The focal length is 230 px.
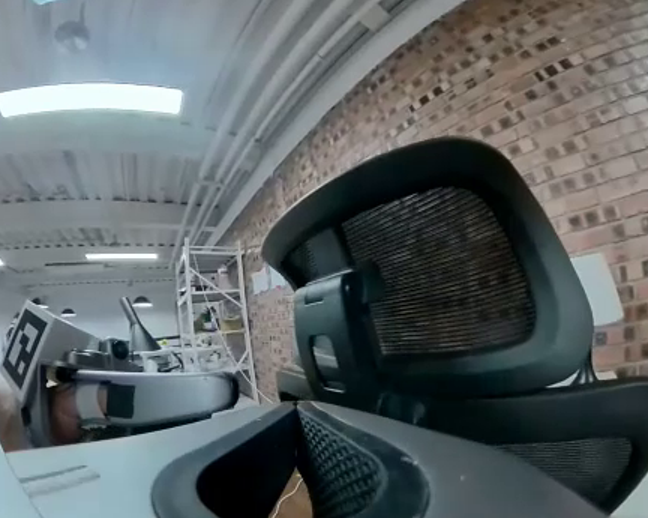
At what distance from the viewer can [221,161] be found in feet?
6.224

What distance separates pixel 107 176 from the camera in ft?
6.309

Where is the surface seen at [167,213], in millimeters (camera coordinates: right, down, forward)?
(-2237, -721, 2838)

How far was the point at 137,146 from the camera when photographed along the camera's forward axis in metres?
1.579

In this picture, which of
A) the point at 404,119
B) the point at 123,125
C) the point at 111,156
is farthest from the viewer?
the point at 111,156

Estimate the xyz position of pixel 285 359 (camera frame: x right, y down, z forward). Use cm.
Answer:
(-30.3, 81.6, 170.1)

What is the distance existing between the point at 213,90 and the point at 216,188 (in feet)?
3.240

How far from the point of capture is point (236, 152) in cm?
179.1

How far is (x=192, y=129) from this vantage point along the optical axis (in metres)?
1.809

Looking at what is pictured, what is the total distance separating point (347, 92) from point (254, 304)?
1886 mm

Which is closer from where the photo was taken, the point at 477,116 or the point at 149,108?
the point at 477,116

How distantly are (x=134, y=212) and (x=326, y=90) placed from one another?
9.531 ft

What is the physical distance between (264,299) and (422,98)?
1.807 m

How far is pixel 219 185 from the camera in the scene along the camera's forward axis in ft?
7.143

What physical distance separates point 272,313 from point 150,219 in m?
2.395

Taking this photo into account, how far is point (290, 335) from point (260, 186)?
137.9cm

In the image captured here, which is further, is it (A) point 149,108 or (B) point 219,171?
(B) point 219,171

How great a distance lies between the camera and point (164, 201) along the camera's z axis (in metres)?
2.804

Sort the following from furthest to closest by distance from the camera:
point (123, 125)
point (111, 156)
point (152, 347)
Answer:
point (111, 156) > point (123, 125) > point (152, 347)

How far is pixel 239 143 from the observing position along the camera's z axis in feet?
5.519

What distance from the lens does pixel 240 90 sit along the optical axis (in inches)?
49.61

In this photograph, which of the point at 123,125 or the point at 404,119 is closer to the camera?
the point at 404,119

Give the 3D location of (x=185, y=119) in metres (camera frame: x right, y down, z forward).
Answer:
(-1.188, -1.299, 1.686)
